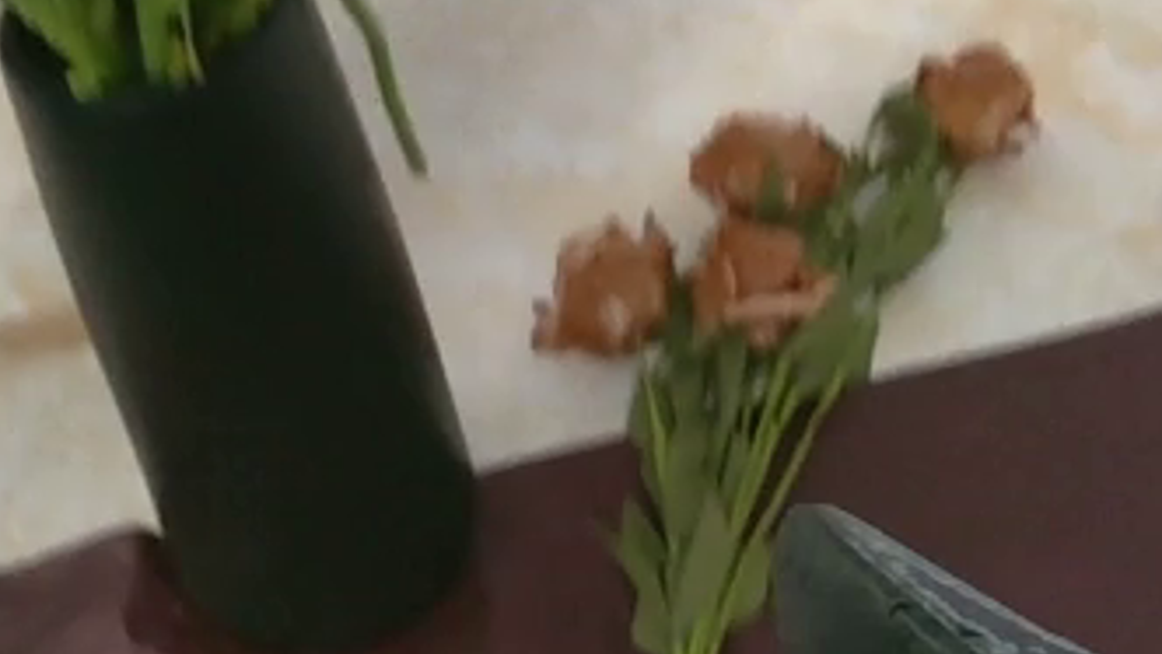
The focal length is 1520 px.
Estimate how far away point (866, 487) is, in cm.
47.3
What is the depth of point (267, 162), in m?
0.340
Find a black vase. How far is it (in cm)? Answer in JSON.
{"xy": [215, 190], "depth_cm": 33.6}
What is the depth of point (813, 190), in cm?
52.8
